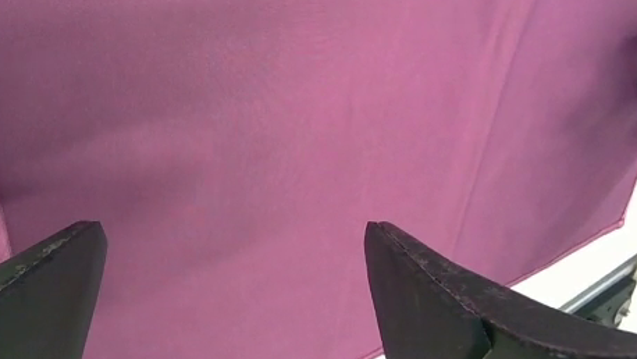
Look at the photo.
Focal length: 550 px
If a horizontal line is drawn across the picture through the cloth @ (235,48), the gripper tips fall below it.
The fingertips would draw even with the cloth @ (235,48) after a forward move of 6.8 cm.
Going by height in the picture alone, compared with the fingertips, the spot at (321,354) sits lower.
